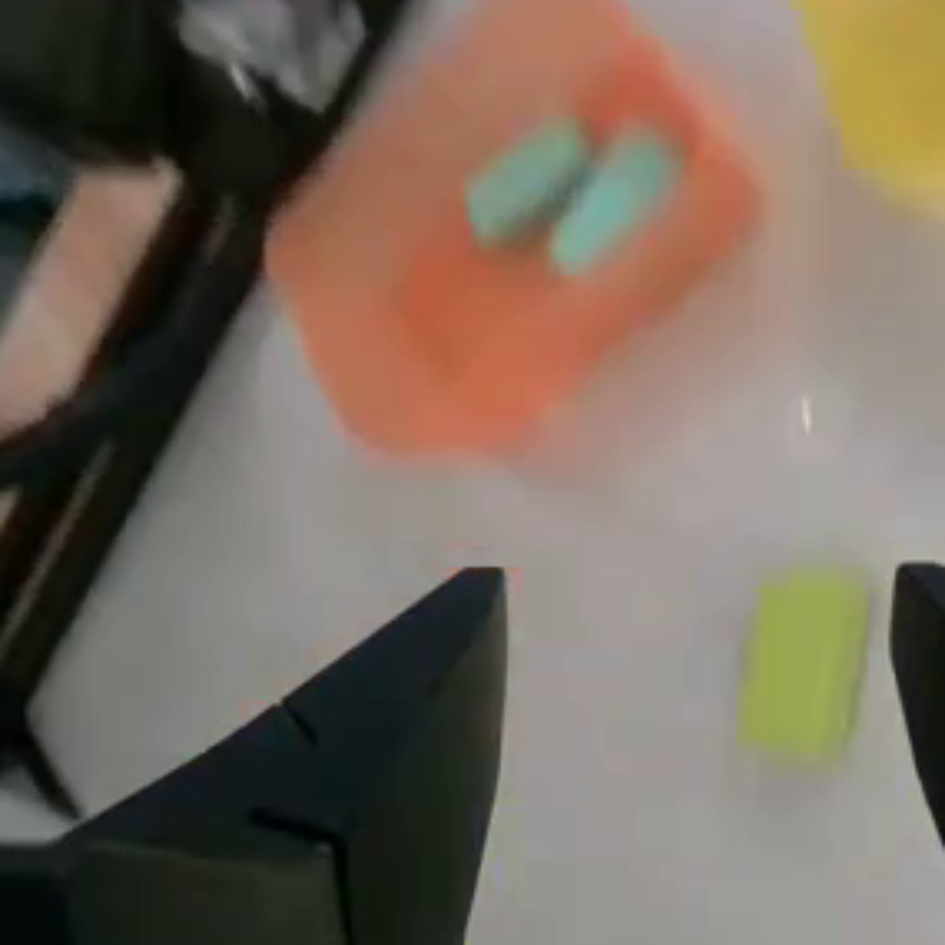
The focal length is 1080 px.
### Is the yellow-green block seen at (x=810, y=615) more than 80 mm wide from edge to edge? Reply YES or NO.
NO

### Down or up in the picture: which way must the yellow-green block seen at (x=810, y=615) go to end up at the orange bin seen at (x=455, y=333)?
up

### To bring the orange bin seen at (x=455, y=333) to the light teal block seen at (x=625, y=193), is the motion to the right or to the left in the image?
right

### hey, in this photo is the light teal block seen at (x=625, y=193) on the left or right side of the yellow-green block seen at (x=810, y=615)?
left

